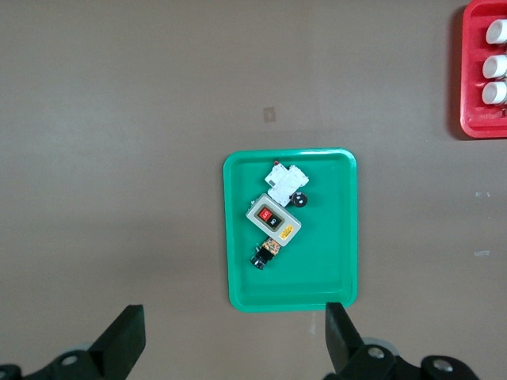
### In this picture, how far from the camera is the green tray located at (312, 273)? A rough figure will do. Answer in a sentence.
The estimated depth of the green tray located at (312, 273) from the camera is 0.65 m.

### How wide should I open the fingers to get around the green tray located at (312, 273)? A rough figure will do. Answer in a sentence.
Edge to edge, the green tray located at (312, 273) spans 0.26 m.

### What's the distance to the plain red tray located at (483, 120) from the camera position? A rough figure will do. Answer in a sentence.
The distance from the camera to the plain red tray located at (483, 120) comes out to 0.62 m.

